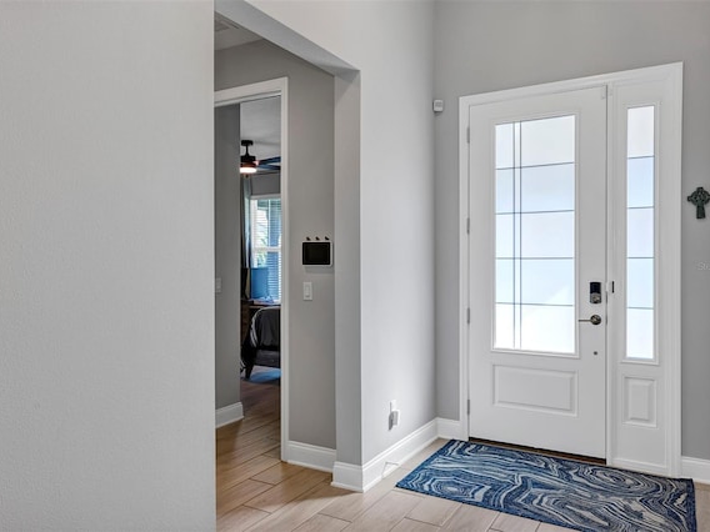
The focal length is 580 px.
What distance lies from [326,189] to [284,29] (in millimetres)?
1126

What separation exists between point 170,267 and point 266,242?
745 cm

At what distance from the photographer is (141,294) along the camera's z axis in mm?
1905

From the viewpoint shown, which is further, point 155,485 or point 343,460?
point 343,460

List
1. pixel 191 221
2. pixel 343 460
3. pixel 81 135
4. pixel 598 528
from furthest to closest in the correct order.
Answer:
pixel 343 460, pixel 598 528, pixel 191 221, pixel 81 135

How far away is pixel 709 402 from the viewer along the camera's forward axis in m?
3.38

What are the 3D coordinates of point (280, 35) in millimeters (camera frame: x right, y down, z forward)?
(-343, -1061, 2675)

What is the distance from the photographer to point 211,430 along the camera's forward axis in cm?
220

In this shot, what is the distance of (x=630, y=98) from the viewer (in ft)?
11.8

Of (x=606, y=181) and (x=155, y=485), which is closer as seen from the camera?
(x=155, y=485)

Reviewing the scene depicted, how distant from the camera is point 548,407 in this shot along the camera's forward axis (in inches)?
152

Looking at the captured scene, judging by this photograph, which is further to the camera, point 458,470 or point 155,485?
point 458,470

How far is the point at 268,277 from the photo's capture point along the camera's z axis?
9339 mm

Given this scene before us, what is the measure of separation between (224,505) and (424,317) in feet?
5.83

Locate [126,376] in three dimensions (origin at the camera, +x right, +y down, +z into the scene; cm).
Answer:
(-73, 35, 185)

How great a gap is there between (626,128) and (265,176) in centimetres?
654

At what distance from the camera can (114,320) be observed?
181 cm

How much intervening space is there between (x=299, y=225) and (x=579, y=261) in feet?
5.89

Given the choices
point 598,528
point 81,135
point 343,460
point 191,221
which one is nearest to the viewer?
point 81,135

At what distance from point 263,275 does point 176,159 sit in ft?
23.9

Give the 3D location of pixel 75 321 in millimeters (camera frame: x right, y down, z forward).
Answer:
(-816, 163, 1685)

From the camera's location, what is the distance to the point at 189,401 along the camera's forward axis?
210 cm

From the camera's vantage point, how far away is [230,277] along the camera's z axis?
4.66 metres
